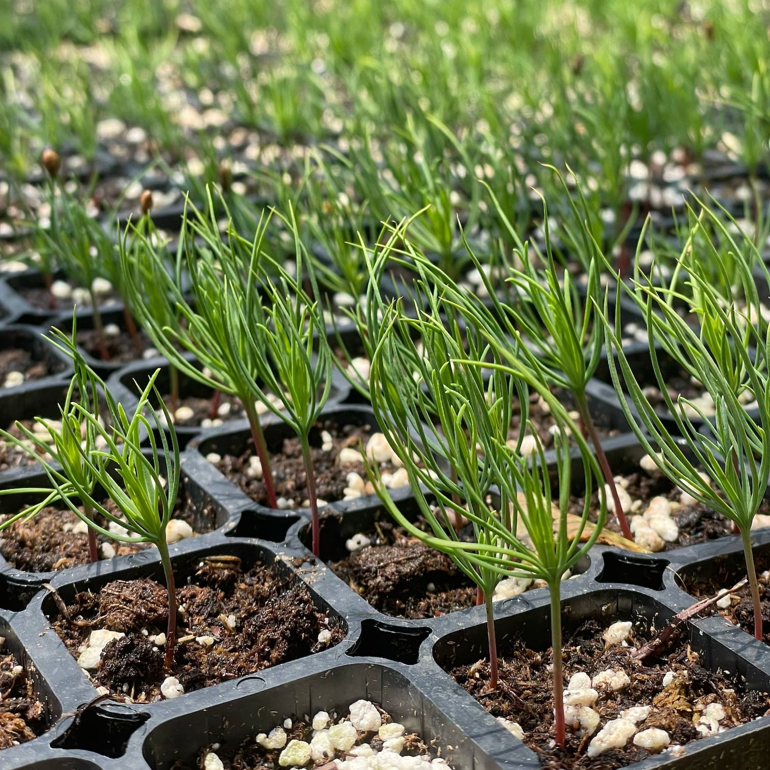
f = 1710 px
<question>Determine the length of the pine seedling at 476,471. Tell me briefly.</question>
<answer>Roughly 6.8cm at its longest.</answer>
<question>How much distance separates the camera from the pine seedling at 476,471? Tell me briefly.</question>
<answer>Looks like 24.9cm.</answer>
